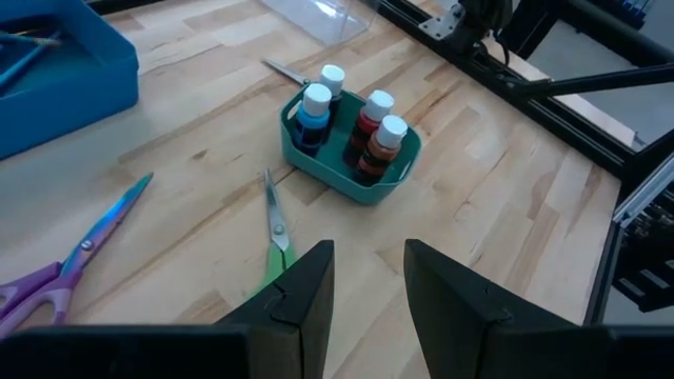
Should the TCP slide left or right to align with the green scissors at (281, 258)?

left

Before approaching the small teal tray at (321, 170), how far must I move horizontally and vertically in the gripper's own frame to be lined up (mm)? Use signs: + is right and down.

[-31, 49]

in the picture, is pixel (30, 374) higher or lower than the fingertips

lower

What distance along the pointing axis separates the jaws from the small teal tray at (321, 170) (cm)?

26.5

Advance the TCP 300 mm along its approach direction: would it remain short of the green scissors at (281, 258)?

no

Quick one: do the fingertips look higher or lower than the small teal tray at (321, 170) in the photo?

lower

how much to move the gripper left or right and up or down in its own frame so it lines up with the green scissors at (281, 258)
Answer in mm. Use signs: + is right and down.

[-68, 120]

